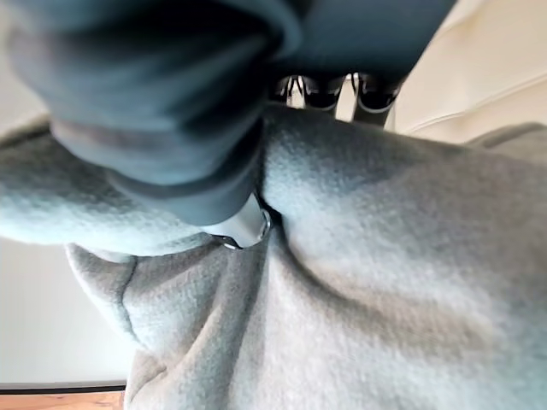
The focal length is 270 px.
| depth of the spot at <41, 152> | 7.0 cm. |
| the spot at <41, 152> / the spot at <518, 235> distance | 12.0 cm. |
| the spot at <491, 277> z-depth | 6.3 cm. |
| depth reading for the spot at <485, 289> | 6.3 cm. |
